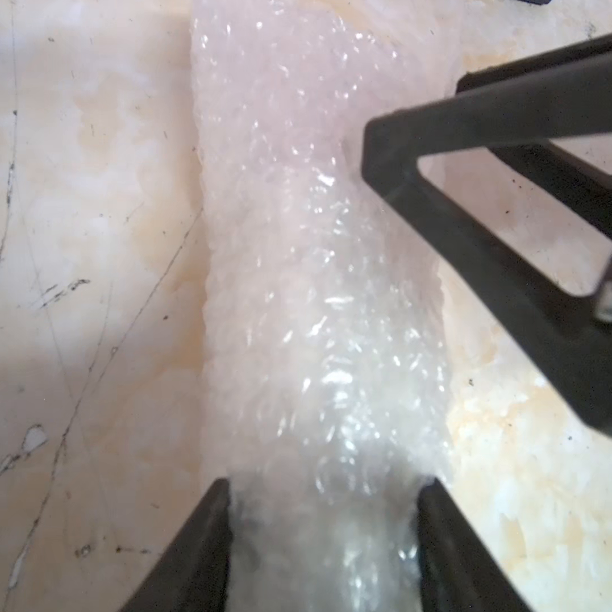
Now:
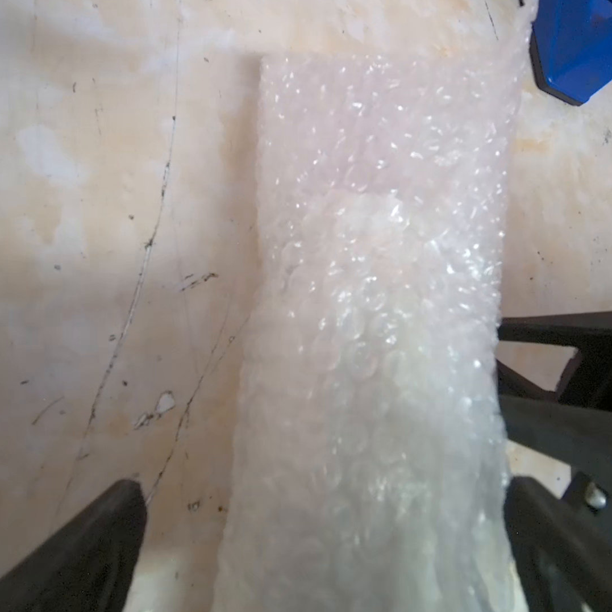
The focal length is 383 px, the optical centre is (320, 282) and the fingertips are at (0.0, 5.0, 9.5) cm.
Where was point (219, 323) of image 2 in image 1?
[96, 334]
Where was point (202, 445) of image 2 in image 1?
[87, 479]
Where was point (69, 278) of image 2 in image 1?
out of view
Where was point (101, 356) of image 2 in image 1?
out of view
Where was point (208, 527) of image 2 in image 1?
[105, 572]
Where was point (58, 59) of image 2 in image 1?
out of view
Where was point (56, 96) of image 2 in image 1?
out of view
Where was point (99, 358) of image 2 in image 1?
out of view
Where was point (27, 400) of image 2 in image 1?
out of view
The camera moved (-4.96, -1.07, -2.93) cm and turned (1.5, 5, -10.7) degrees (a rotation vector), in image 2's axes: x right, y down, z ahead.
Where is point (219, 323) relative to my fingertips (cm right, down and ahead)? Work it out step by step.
In image 1: (96, 334)
Lens distortion: small
With the camera's turn undone = (96, 334) rotated by (-1.5, -5, 10.7) degrees = (41, 299)
Disparity in x = 41 - 219 = -178 px
Pixels from centre = 41 - 320 = -279 px
Depth = (focal length · move right - pixels from centre · move ahead) / disparity = (383 · (-4.96) - (-279) · (-2.93)) / (-178) = (-1899.68 - 817.47) / (-178) = -2717.15 / (-178) = 15.3 cm
Right of the camera = (x - centre x) · depth / focal length = (219 - 320) · 15.3 / 383 = -4.0 cm
Down from the camera = (y - centre y) · depth / focal length = (323 - 282) · 15.3 / 383 = 1.6 cm
Offset = (right, down, depth) - fingertips = (-4.0, 1.6, 15.3) - (0.0, 5.0, 9.5) = (-4.0, -3.4, 5.8) cm
Would the fingertips close on that exact spot? no
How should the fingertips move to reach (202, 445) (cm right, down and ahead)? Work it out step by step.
In image 1: (87, 479)
Lens distortion: small
With the camera's turn undone = (87, 479) rotated by (-1.5, -5, 10.7) degrees = (-2, 451)
Disparity in x = -2 - 202 = -204 px
Pixels from centre = -2 - 320 = -322 px
Depth = (focal length · move right - pixels from centre · move ahead) / disparity = (383 · (-4.96) - (-322) · (-2.93)) / (-204) = (-1899.68 - 943.46) / (-204) = -2843.14 / (-204) = 13.9 cm
Right of the camera ≈ -4.3 cm
Down from the camera ≈ 5.6 cm
Offset = (right, down, depth) - fingertips = (-4.3, 5.6, 13.9) - (0.0, 5.0, 9.5) = (-4.3, 0.6, 4.4) cm
Would the fingertips close on that exact spot? no
